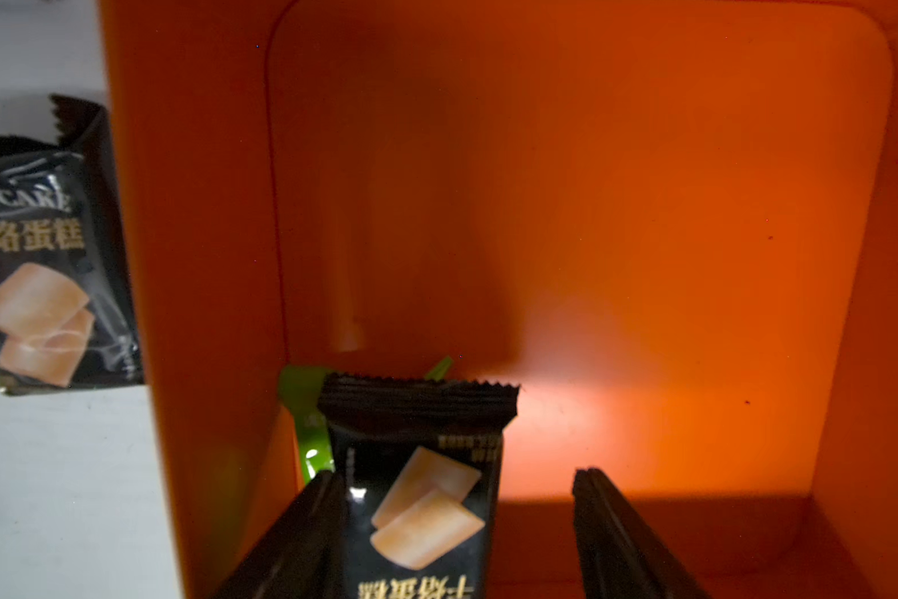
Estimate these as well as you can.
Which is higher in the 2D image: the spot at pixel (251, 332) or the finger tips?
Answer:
The spot at pixel (251, 332) is higher in the 2D image.
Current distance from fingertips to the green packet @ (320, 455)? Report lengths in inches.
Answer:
1.5in from the fingertips.
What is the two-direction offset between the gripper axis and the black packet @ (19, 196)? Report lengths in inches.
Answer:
Move the gripper 4.3in to the left and 2.4in up.
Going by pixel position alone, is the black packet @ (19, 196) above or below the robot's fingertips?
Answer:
In the frame, the black packet @ (19, 196) is above the robot's fingertips.
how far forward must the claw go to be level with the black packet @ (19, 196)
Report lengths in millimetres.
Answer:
Still 30mm.
